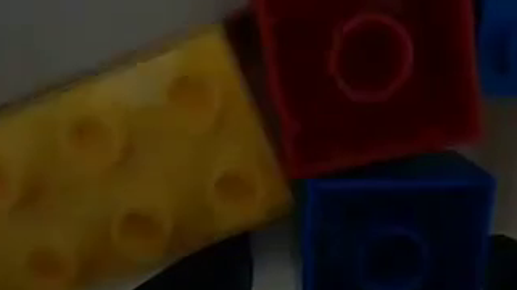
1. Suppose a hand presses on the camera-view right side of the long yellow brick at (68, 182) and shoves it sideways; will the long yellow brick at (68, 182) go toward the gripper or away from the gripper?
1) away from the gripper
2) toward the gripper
1) away from the gripper
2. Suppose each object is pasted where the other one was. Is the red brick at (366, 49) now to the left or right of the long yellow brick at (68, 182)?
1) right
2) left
2) left
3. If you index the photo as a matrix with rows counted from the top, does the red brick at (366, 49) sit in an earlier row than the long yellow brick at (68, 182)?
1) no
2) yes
2) yes
